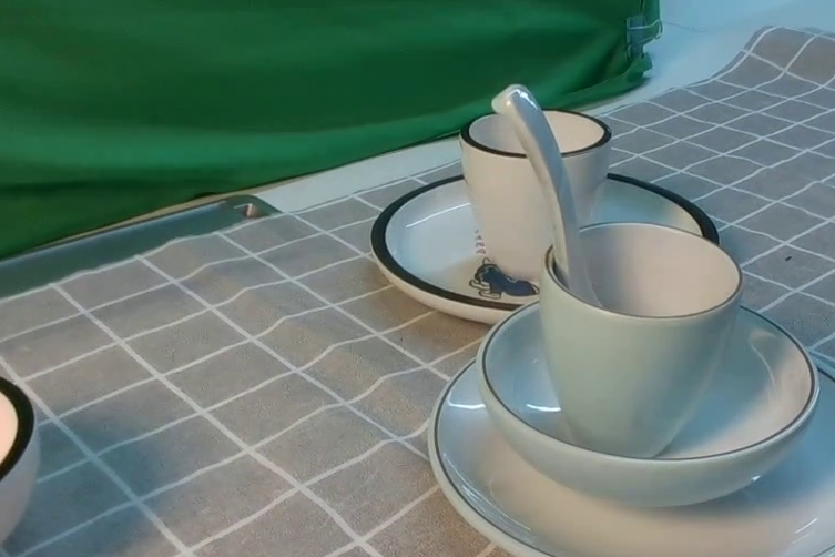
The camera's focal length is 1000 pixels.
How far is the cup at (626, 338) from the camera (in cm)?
35.9
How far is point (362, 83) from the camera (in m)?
0.696
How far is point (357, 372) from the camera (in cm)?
46.4
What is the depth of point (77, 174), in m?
0.577
